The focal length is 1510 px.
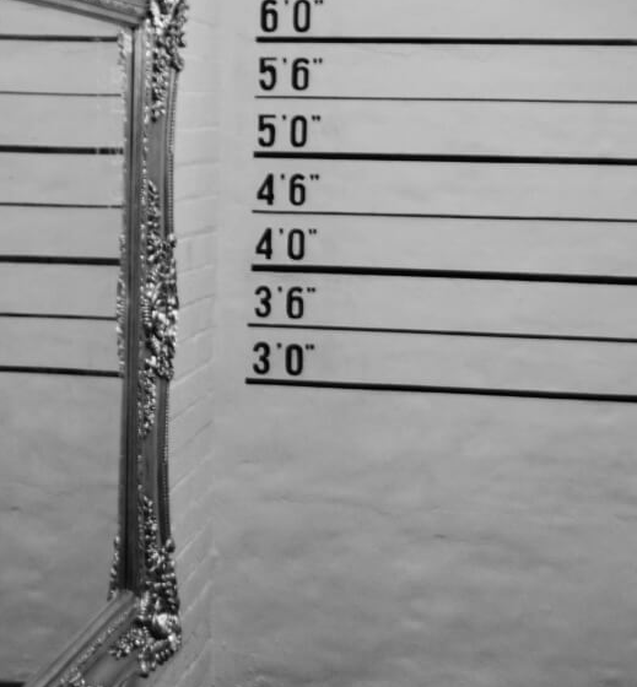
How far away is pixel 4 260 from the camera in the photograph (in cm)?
260

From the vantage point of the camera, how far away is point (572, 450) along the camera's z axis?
14.2 feet

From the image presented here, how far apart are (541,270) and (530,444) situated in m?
0.50

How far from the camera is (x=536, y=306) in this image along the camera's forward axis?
14.0ft

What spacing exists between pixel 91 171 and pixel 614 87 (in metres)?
1.73

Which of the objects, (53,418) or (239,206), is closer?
(53,418)

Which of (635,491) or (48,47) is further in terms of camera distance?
(635,491)

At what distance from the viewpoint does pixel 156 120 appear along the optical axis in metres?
3.38

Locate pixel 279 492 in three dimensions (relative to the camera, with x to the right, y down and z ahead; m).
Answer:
(-0.12, 0.43, 4.41)

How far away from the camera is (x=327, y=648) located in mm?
4456

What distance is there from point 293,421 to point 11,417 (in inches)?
69.7

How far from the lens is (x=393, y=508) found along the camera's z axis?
4383 mm

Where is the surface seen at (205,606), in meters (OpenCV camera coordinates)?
(-0.33, 0.76, 4.35)

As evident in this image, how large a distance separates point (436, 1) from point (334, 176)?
0.56 m

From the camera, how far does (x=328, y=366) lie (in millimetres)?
4334

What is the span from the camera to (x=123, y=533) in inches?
134

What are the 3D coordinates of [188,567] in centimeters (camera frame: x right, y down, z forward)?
(-36, 61, 412)

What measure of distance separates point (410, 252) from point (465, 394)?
1.43 ft

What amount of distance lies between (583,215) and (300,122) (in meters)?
0.83

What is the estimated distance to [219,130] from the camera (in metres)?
4.22
